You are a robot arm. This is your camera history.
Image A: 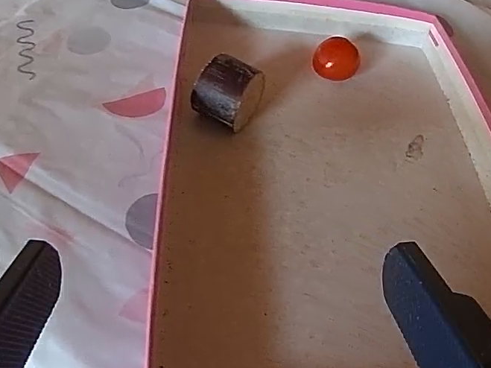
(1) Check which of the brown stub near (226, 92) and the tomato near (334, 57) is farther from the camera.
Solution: the tomato
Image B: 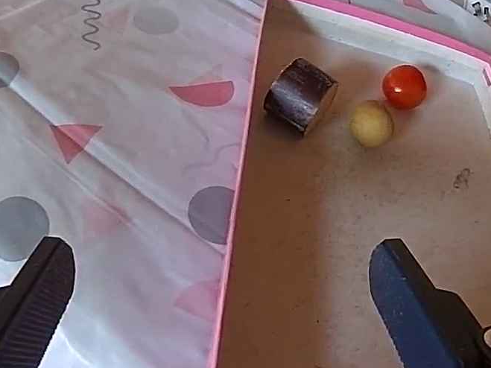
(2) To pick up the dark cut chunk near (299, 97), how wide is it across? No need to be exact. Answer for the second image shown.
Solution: 30 millimetres
